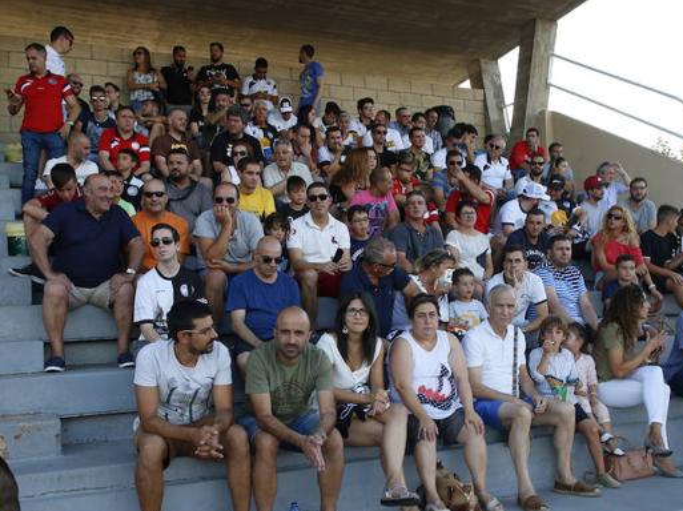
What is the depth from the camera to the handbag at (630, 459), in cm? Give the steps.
Opposite edges: (604, 459), (653, 459)
Real size across the view ≈ 31.8 cm
Size in the image = 653 - 604 = 49 px
Focal length ≈ 870 px
Depth = focal length * real size / size in the image = 870 * 31.8 / 49 = 564.6 cm
